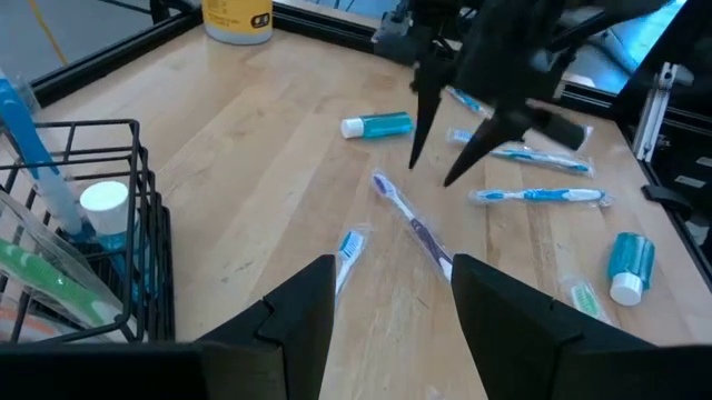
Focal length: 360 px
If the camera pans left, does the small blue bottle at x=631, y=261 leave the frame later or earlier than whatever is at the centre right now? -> Earlier
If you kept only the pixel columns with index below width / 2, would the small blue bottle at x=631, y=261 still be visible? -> No
